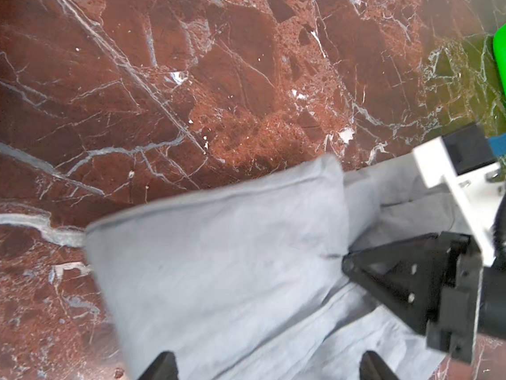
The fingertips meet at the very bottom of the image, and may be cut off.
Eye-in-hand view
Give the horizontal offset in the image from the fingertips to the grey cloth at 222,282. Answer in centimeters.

3.0 centimeters left.

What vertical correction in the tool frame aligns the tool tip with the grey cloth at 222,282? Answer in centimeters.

5.2 centimeters down.

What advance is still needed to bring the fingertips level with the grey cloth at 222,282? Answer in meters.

0.098 meters.

